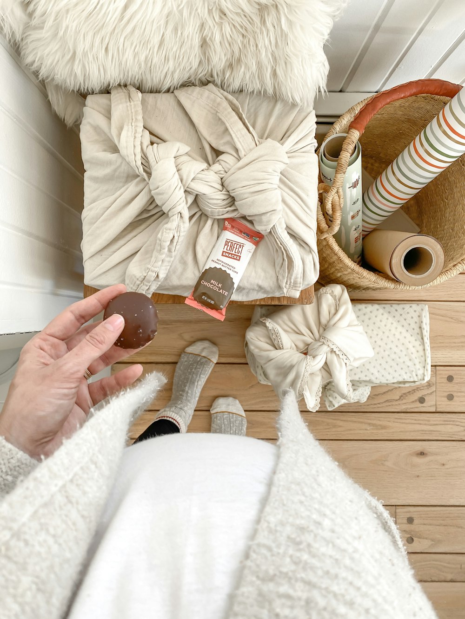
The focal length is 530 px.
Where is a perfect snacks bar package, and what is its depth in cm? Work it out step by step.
Pixel: (224, 269)
Endpoints: (202, 310), (245, 224)
Apparent size = √((245 − 202)² + (310 − 224)²) = 96 px
Physical size ≈ 12.6 cm
Depth = focal length × physical size ÷ apparent size = 530 × 12.6 ÷ 96 = 69.6 cm
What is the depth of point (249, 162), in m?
0.66
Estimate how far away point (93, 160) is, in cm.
68.6
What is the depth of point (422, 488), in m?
0.97
